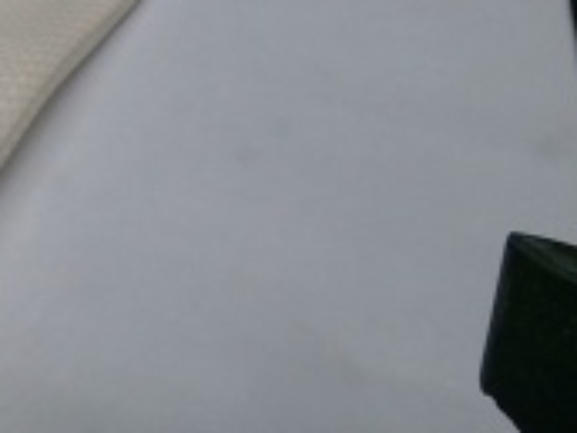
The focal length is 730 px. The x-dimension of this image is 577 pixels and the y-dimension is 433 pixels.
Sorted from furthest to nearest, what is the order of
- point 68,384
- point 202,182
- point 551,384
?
point 202,182 → point 68,384 → point 551,384

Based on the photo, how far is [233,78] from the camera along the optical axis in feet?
0.822

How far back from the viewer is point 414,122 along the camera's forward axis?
0.805ft

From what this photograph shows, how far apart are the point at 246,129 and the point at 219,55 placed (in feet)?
0.131

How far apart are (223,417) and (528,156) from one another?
132mm

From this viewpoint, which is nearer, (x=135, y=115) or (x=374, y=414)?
(x=374, y=414)

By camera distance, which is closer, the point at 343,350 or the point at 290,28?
the point at 343,350

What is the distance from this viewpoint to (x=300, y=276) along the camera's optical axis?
196 mm

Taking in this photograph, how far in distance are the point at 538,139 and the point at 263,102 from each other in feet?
0.281

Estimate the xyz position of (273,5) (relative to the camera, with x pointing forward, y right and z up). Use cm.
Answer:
(28.5, -0.7, 8.0)

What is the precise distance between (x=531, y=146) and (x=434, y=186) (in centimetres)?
3.9

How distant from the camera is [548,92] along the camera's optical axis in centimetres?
26.5

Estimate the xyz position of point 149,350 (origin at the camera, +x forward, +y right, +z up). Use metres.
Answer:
(0.172, -0.034, -0.032)

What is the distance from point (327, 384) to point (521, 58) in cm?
15.7

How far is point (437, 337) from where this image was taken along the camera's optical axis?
0.617 feet

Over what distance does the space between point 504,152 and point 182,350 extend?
12.3 cm

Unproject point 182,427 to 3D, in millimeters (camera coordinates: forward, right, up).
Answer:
(160, -24, -47)

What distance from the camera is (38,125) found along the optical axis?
221 millimetres

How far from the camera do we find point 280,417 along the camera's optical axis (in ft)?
0.543

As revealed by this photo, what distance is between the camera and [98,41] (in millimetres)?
256

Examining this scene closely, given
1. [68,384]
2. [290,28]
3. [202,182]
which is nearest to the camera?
[68,384]

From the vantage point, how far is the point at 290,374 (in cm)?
17.4

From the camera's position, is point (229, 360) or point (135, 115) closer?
point (229, 360)
